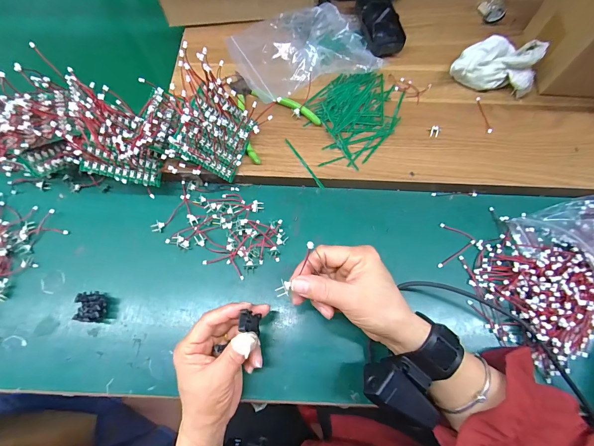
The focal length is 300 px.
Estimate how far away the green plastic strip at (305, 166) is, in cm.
39.2
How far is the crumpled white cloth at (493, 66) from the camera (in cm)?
40.5
